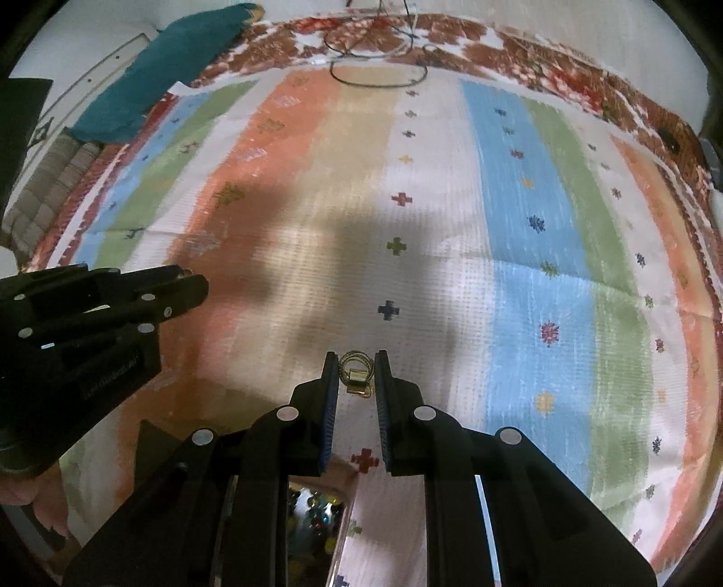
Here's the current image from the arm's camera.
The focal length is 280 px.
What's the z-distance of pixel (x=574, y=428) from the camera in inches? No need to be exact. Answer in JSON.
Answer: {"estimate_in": 6}
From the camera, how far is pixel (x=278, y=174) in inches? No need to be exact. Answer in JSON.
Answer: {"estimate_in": 11}
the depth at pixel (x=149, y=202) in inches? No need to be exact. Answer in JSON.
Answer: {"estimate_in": 11}
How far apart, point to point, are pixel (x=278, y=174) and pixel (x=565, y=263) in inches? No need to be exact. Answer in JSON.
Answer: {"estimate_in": 12}
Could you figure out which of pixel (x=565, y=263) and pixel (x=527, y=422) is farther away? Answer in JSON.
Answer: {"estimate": "pixel (x=565, y=263)"}
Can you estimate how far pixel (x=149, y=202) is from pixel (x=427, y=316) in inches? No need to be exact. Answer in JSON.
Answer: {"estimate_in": 15}
